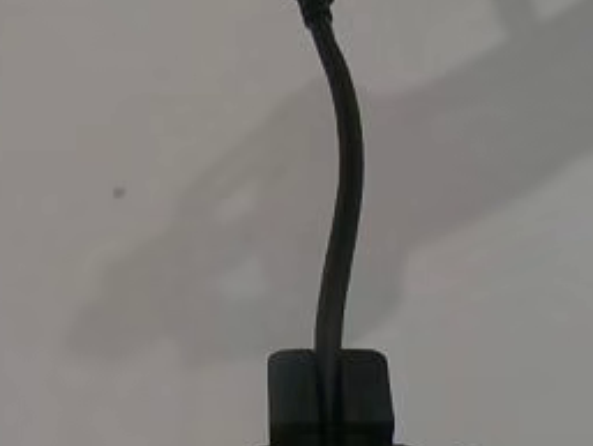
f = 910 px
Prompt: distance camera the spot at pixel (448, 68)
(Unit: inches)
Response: 12.7 inches

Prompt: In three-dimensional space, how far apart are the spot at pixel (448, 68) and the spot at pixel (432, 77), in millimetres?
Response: 6 millimetres

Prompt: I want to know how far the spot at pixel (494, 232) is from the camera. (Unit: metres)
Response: 0.278 metres

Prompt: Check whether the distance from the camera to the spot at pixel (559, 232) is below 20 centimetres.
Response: No

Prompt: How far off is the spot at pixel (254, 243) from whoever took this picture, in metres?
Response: 0.333 metres

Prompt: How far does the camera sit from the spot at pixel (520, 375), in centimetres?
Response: 25.1 centimetres

